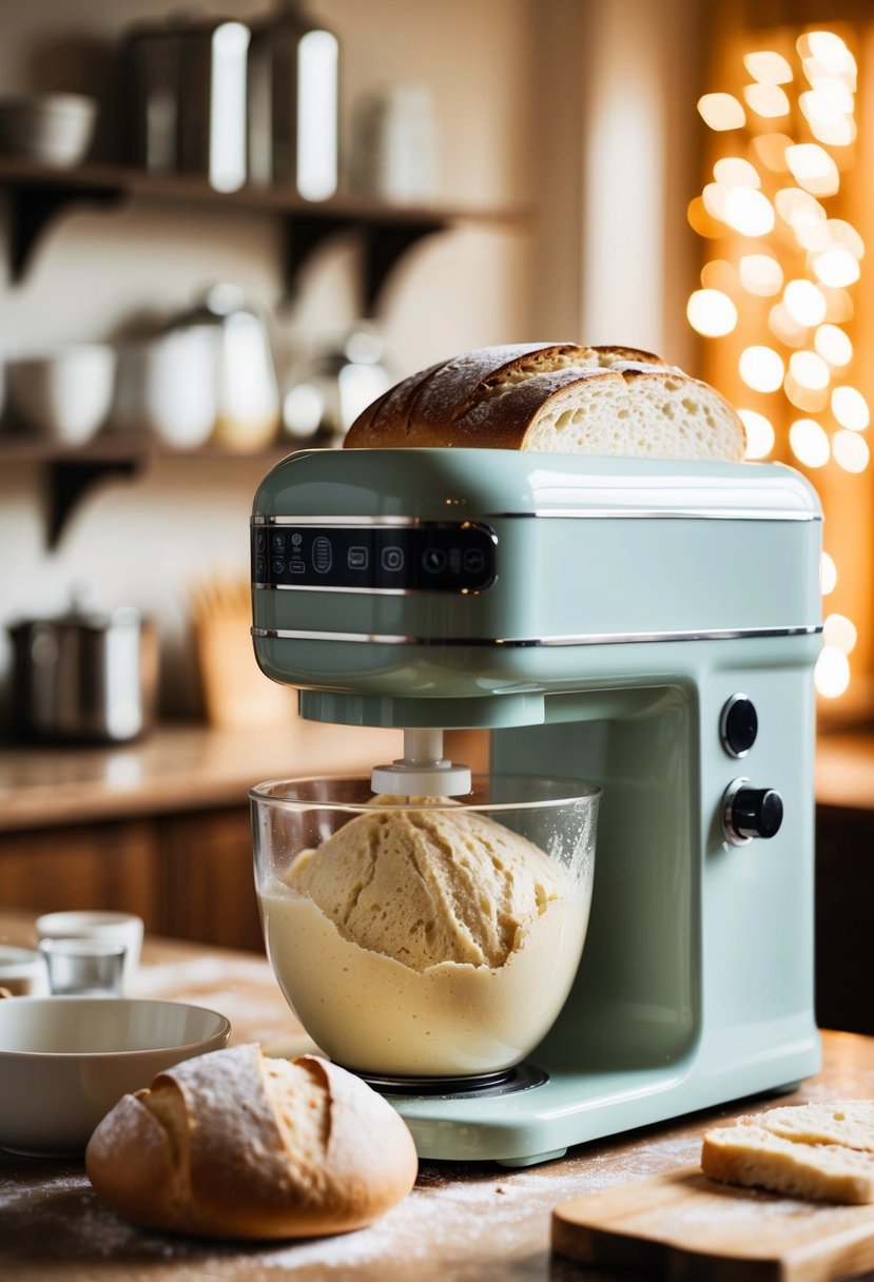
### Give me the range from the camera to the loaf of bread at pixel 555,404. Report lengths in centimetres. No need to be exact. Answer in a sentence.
The depth of the loaf of bread at pixel 555,404 is 158 centimetres.

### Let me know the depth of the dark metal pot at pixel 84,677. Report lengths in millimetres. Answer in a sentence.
Seen from the camera, the dark metal pot at pixel 84,677 lies at a depth of 3413 millimetres.

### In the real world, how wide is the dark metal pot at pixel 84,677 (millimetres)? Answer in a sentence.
In reality, the dark metal pot at pixel 84,677 is 181 millimetres wide.

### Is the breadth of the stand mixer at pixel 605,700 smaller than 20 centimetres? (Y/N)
N

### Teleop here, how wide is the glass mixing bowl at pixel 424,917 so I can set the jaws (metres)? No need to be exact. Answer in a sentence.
The glass mixing bowl at pixel 424,917 is roughly 0.18 metres across.

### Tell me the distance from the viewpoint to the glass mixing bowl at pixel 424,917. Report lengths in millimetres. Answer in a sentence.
From where the picture was taken, the glass mixing bowl at pixel 424,917 is about 1548 millimetres away.

